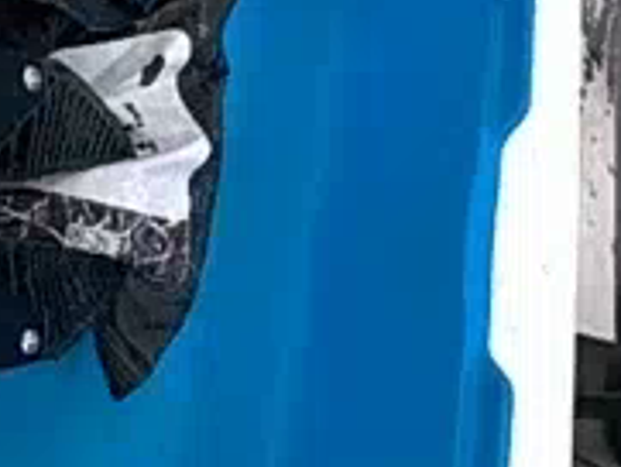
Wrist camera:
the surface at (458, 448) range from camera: 22cm.
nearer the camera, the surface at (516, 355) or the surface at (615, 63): The surface at (516, 355).
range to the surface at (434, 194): 25cm.
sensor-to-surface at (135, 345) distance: 21cm.
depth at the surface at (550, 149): 41cm.
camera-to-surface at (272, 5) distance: 28cm.
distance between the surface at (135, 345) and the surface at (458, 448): 10cm.
